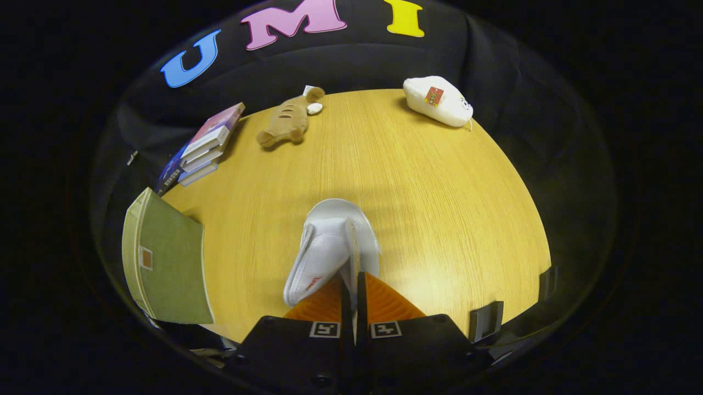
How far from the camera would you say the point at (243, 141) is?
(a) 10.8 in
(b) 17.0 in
b

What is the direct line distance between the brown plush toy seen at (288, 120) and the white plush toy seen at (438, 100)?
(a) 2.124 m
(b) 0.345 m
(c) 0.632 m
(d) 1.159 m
b

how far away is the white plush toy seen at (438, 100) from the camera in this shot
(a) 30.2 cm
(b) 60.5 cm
a

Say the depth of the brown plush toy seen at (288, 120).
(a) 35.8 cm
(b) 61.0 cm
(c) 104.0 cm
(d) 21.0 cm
a

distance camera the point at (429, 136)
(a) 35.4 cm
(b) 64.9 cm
a

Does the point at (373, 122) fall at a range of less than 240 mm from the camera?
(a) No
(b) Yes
a

